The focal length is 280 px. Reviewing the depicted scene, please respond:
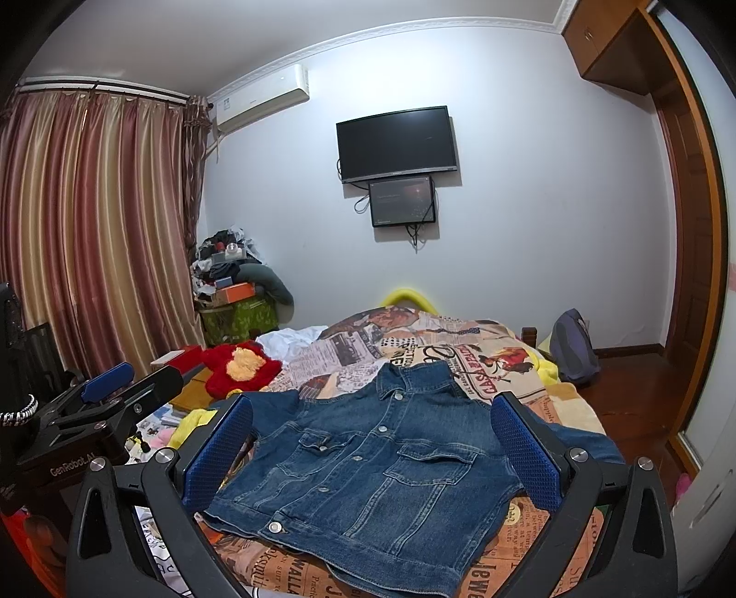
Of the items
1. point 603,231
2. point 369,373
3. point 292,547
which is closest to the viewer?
point 292,547

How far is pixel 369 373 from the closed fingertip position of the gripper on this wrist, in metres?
0.674

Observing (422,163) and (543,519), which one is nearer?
(543,519)

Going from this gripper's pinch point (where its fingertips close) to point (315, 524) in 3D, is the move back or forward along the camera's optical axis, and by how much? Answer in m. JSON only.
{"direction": "forward", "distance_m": 0.133}

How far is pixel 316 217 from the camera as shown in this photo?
6.200ft

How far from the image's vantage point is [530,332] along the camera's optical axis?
108.4 centimetres

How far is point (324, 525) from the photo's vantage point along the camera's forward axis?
0.262 m

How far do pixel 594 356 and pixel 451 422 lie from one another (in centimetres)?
145.5

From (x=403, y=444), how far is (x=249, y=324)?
161.1cm

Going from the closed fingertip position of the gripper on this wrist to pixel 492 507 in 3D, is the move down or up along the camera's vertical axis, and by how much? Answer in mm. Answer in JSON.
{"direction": "down", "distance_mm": 205}

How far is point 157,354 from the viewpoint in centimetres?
150.0

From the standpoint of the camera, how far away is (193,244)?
202.7 cm

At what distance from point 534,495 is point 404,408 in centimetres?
52.7

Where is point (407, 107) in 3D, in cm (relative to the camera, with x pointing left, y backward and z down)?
(-24.1, -148.6, -132.4)

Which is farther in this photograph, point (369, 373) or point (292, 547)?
point (369, 373)

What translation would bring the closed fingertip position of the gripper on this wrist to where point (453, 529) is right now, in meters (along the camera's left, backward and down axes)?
(-0.092, -0.106, 0.208)

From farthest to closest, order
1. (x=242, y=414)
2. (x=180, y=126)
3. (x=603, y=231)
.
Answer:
(x=180, y=126), (x=603, y=231), (x=242, y=414)

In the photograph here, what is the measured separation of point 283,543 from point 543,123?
2159 mm

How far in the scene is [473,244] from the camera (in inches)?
64.83

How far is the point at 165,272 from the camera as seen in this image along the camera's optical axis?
5.280ft

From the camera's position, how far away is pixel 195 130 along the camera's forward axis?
5.689ft

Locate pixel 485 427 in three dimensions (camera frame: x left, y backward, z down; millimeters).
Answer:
(-222, -486, 227)

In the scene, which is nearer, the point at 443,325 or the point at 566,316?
the point at 443,325

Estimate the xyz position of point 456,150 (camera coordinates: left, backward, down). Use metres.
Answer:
(-0.530, -1.497, -0.996)

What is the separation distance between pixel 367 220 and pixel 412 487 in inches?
66.88

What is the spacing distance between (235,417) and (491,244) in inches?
69.94

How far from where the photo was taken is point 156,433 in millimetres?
712
